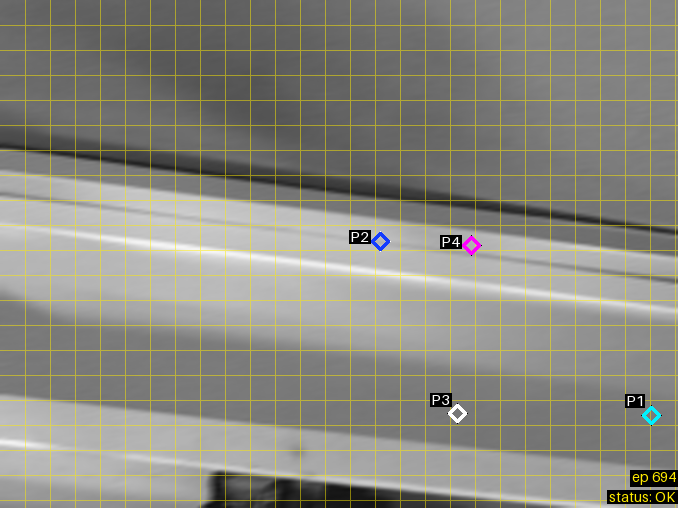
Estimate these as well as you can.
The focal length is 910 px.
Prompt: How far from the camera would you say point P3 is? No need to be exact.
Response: 272 millimeters

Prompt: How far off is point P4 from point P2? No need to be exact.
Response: 24 millimeters

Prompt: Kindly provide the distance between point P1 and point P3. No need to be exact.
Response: 59 millimeters

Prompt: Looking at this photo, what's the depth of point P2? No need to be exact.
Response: 243 millimeters

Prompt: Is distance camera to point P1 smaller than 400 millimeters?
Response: yes

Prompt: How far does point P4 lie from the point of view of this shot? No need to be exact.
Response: 242 millimeters

